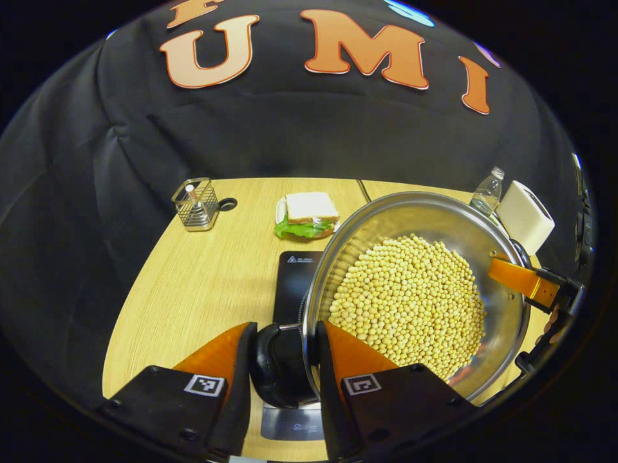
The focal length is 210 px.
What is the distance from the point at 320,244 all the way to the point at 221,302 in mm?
240

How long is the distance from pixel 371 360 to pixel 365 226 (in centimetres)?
15.2

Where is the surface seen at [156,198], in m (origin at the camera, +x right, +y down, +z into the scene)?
(-0.553, -0.143, 0.593)

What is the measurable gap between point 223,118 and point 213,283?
52.3cm

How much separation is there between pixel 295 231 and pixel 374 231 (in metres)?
0.223

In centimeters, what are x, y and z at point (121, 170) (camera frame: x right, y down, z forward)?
(-59.8, -23.4, 43.1)

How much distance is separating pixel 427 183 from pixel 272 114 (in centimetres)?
61.4

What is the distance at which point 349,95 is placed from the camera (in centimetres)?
44.5

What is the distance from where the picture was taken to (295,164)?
64.6 cm

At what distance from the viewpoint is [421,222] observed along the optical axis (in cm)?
24.6

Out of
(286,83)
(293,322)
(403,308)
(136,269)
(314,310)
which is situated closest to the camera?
(314,310)

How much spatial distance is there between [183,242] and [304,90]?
549 millimetres

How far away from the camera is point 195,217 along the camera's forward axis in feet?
1.367

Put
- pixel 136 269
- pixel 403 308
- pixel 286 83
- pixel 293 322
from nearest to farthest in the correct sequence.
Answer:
1. pixel 403 308
2. pixel 293 322
3. pixel 286 83
4. pixel 136 269

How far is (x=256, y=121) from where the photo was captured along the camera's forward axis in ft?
1.676

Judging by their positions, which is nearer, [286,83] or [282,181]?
[286,83]

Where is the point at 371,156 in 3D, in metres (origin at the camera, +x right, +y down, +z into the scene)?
(0.213, -0.276, 0.616)

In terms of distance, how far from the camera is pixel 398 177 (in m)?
0.673

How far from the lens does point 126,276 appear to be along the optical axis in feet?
1.559

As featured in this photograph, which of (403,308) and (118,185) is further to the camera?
(118,185)

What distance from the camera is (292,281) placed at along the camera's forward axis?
0.310m

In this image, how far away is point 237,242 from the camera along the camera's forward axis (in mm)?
431
